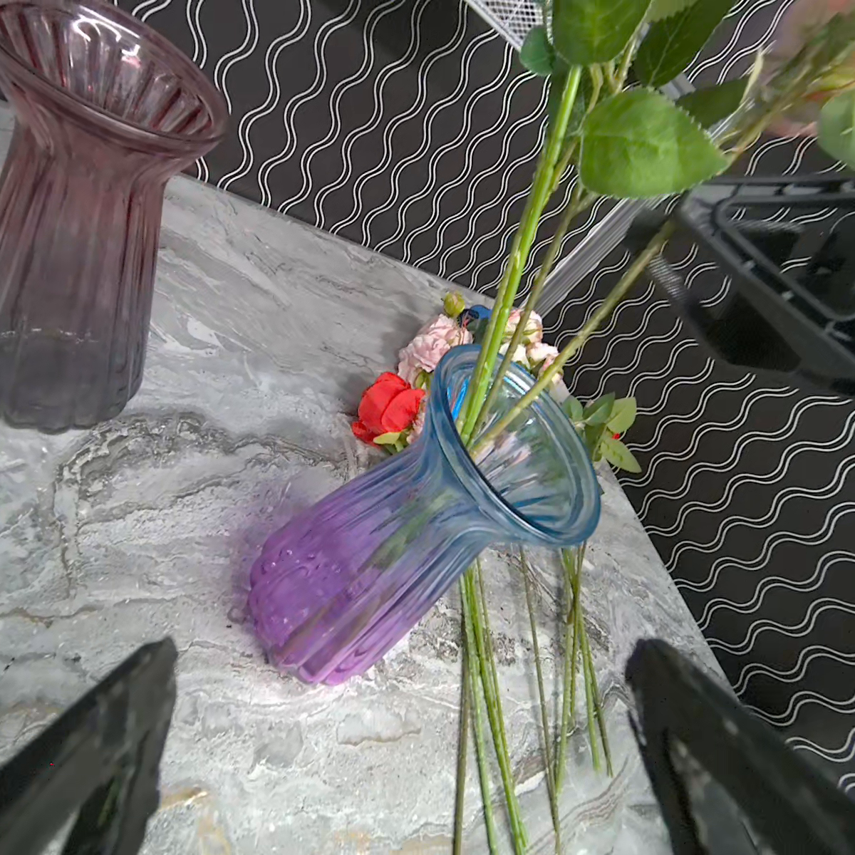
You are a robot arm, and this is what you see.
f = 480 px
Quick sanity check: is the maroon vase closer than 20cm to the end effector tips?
No.
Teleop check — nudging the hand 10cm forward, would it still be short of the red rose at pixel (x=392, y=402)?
Yes.
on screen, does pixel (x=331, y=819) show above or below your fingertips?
Below.
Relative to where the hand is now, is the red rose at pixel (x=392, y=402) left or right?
Left.
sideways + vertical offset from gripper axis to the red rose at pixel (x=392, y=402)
Left by 1.6cm, down by 11.9cm.
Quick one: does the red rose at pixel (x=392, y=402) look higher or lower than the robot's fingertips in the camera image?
Higher.
